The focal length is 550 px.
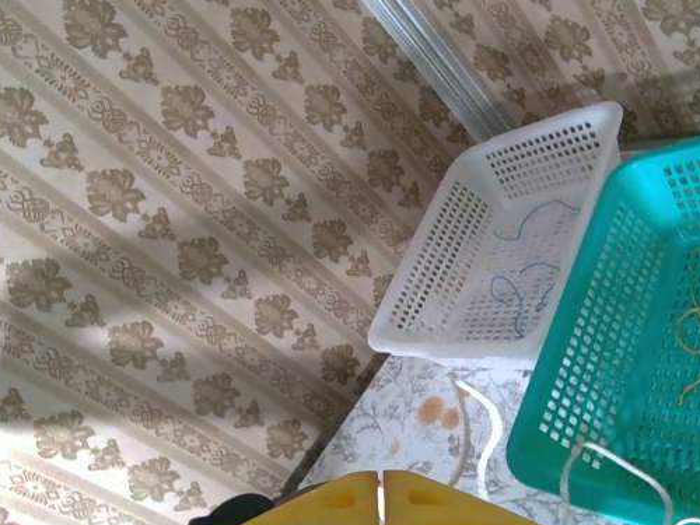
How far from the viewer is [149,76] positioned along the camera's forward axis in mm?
699

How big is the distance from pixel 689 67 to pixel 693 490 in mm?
464

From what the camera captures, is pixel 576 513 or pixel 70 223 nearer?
pixel 576 513

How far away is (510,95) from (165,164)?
52.2cm

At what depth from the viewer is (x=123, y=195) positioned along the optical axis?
27.55 inches

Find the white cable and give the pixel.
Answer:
(594,448)

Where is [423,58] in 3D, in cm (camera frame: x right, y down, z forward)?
(11.3, -31.3, 85.0)

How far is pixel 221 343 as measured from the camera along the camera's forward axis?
30.55 inches

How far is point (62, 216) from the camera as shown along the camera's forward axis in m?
0.671

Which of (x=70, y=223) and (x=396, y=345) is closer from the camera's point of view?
(x=396, y=345)

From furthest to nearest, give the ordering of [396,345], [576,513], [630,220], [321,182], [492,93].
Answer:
[492,93] → [321,182] → [396,345] → [630,220] → [576,513]

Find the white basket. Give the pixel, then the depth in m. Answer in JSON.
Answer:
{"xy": [482, 235], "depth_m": 0.805}

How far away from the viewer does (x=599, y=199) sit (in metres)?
0.540

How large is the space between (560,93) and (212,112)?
48.6 centimetres

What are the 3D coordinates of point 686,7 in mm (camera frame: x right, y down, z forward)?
(348, -263, 559)

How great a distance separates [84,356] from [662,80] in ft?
2.590

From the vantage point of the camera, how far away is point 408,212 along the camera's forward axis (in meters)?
0.891

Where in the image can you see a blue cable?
(532, 263)

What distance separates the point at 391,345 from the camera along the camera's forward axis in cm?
64.0

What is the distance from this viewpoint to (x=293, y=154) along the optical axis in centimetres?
79.3
